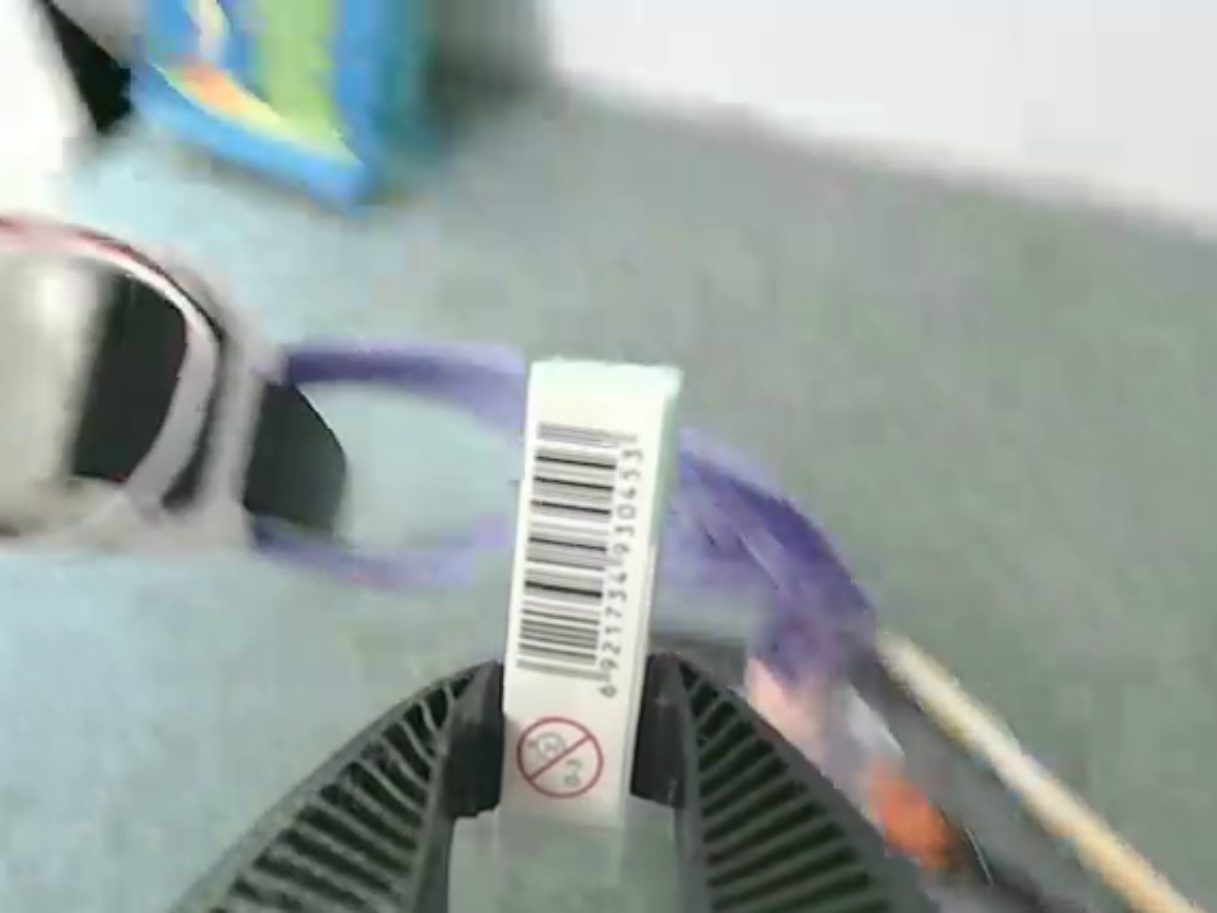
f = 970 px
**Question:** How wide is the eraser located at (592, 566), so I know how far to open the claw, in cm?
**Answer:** 1.7 cm

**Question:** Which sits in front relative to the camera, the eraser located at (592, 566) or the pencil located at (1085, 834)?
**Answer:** The eraser

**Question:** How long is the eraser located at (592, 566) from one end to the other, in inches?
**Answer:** 2.3 in

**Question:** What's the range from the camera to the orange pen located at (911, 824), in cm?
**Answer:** 29.6 cm

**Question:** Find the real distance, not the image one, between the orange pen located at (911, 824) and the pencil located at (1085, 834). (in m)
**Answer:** 0.049 m

